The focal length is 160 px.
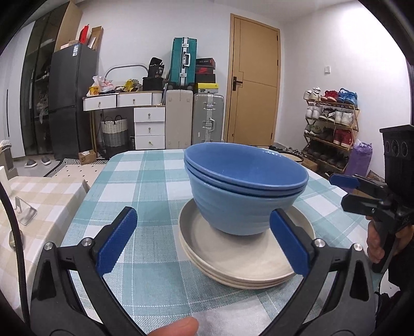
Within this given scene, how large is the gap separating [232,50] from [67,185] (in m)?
2.99

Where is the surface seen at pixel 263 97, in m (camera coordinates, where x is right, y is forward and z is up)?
(1.186, 2.738, 1.240)

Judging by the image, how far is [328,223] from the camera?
0.28 m

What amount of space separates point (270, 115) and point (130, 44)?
2906 millimetres

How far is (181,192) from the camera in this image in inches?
16.51

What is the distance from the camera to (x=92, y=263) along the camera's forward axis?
1.89 inches

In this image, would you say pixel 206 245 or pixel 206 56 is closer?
pixel 206 245

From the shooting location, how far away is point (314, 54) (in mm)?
1727

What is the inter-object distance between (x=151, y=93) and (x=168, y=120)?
423 millimetres

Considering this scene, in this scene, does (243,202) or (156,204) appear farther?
(156,204)

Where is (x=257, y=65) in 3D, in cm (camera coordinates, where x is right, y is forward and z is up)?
(103.5, 249.0, 181.9)

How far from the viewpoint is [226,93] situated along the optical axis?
2563 mm

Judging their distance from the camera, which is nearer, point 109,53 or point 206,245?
point 206,245

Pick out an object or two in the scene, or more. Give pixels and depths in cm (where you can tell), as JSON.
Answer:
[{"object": "door", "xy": [254, 85], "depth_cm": 261.5}, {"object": "shoe rack", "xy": [331, 124], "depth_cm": 150.8}, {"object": "small metal stand", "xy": [24, 211]}, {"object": "teal checked tablecloth", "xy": [145, 181], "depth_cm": 46.0}, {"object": "beige checked cloth", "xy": [38, 196]}]

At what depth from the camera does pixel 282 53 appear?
2.47 meters

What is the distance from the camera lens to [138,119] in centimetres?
189.3

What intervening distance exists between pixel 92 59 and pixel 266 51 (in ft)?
10.04

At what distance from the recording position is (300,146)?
245.4 centimetres
